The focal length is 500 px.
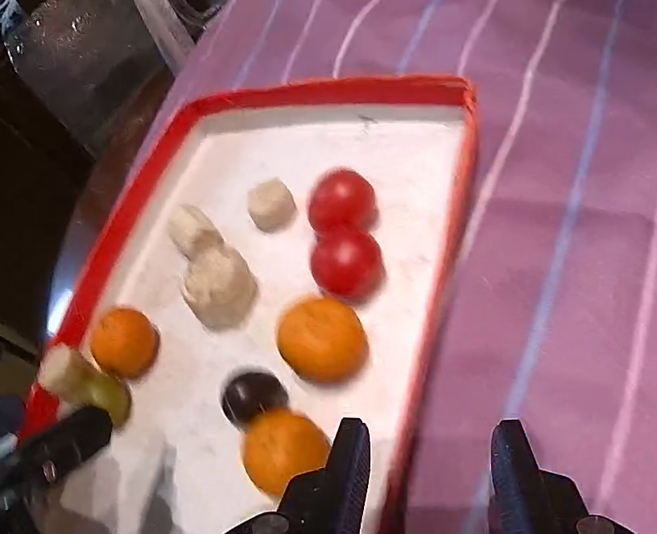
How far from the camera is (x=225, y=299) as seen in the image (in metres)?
0.222

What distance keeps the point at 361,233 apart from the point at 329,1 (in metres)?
0.223

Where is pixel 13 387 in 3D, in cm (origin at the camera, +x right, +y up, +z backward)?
(-83.9, -28.4, -107.1)

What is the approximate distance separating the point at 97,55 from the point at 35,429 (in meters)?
0.545

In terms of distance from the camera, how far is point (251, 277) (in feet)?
0.771

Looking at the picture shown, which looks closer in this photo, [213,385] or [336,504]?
[336,504]

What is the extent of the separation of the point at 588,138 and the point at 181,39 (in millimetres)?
339

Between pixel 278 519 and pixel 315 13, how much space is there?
13.60 inches

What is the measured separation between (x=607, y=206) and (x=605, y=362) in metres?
0.077

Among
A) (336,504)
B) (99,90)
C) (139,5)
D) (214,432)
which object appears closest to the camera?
(336,504)

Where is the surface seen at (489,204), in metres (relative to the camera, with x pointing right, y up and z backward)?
(0.075, 0.030, -0.224)

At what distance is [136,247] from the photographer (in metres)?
0.297

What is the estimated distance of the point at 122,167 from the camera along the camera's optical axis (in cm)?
43.2

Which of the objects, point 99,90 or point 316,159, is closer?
point 316,159

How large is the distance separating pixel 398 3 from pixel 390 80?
0.353 ft

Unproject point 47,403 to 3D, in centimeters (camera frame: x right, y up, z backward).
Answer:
(-16.2, -7.1, -23.8)

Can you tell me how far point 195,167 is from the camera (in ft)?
1.065

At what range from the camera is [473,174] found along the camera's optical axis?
232mm

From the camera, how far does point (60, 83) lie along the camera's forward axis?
0.565m

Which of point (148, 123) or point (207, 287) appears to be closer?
point (207, 287)

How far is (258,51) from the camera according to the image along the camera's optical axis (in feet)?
1.160

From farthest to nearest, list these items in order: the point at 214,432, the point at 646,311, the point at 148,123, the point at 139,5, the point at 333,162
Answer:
the point at 148,123 > the point at 139,5 > the point at 333,162 > the point at 214,432 > the point at 646,311

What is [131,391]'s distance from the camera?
241 mm
